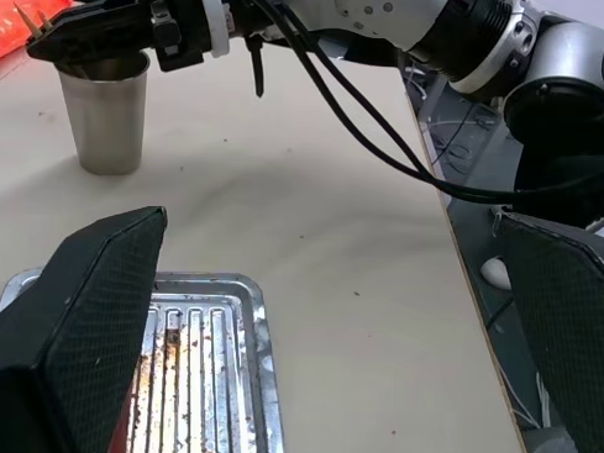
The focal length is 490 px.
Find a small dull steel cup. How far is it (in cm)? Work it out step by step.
Pixel: (105, 101)
Edge pixels: (70, 123), (143, 111)
Apparent size = √((143 − 70)² + (123 − 111)²) = 74 px
Physical size ≈ 5.0 cm
Distance from the camera = focal length × physical size ÷ apparent size = 490 × 5.0 ÷ 74 = 33.1 cm
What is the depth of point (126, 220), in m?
0.085
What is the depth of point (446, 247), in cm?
37.7
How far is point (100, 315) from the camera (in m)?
0.069
